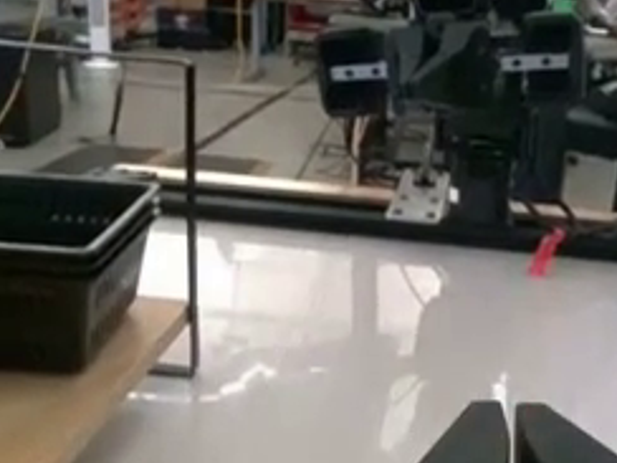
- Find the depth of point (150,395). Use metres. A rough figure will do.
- roughly 0.39 m
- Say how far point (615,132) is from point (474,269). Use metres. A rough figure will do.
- roughly 0.27 m
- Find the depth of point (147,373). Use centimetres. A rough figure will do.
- roughly 41 cm
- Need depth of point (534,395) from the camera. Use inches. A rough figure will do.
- roughly 15 in
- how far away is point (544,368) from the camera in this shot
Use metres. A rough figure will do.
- roughly 0.40 m
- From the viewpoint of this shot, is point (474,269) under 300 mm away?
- nope
